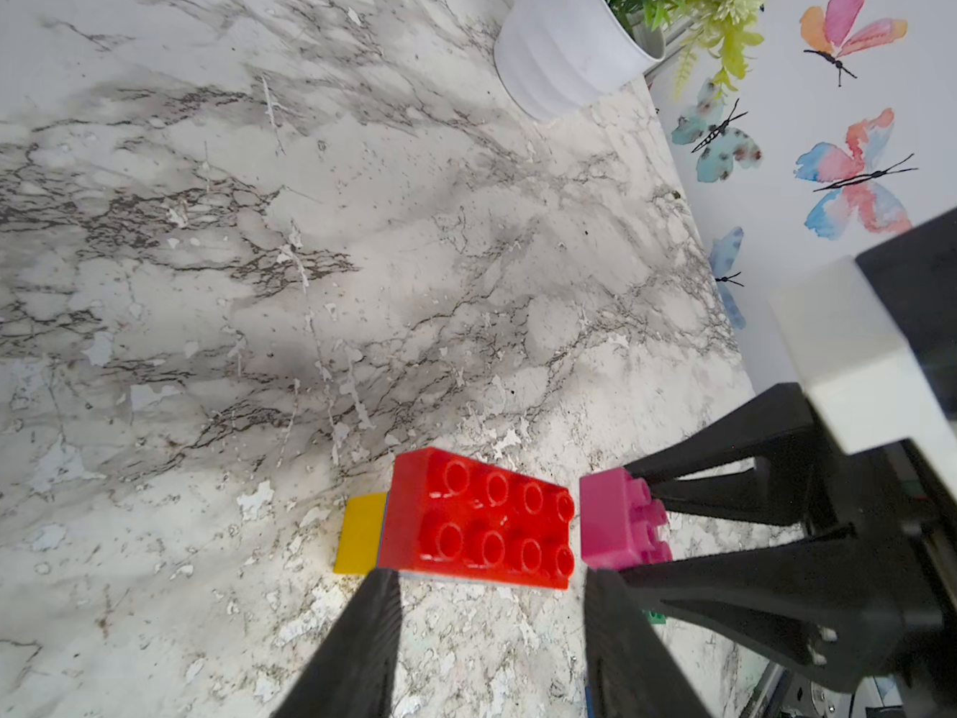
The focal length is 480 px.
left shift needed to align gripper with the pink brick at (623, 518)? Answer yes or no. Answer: No.
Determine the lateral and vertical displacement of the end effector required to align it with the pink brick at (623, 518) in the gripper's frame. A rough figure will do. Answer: Right by 4 cm and down by 4 cm.
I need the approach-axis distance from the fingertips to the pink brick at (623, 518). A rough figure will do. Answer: Roughly 5 cm.
